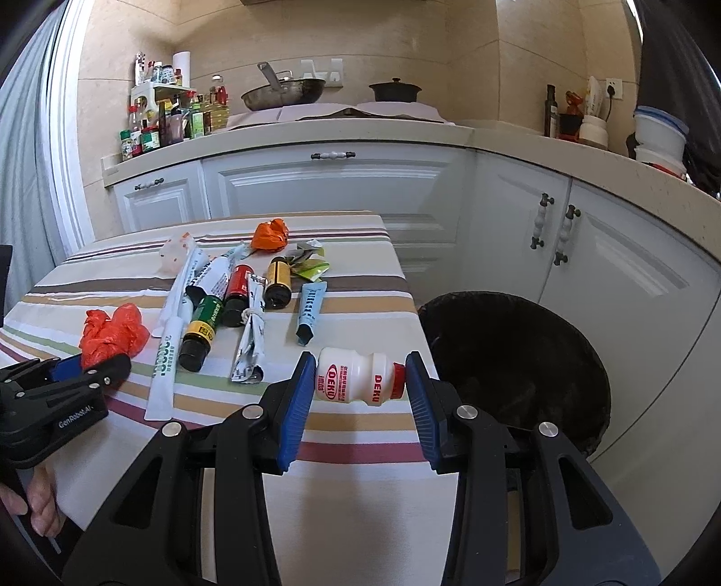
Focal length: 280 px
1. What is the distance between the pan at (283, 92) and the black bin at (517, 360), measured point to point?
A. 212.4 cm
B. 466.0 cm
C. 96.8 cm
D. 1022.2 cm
C.
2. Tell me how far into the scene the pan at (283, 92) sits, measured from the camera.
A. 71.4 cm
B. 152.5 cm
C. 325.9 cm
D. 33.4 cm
A.
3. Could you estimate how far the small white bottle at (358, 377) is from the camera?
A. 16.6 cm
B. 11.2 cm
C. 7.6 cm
B.
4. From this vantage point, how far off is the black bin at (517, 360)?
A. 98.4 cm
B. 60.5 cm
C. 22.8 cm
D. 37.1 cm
D.
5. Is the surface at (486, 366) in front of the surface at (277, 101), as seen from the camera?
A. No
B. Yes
B.
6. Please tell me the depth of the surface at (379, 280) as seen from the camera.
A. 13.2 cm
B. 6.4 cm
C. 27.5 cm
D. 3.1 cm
C.
